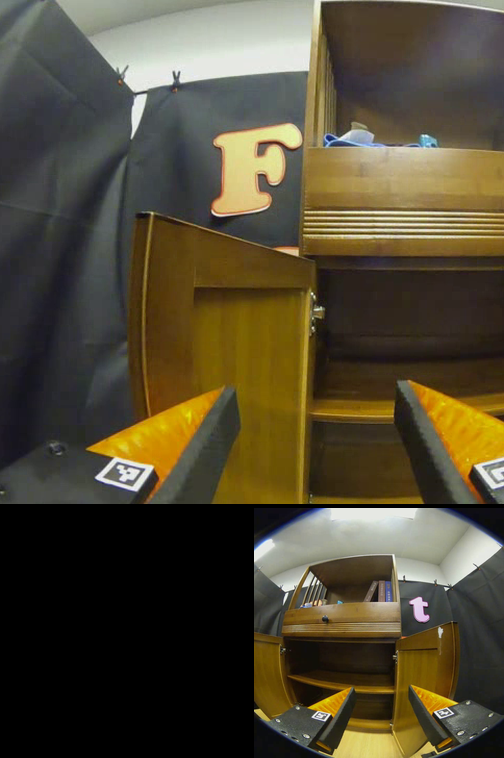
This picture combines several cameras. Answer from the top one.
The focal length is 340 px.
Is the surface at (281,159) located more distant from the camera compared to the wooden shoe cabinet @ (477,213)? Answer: Yes
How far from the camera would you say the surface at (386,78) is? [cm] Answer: Around 67.3 cm
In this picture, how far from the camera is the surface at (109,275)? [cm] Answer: Around 91.3 cm
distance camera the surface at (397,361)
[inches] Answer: Around 24.7 in
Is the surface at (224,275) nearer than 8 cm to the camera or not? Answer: No
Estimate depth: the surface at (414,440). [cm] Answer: Around 9.2 cm
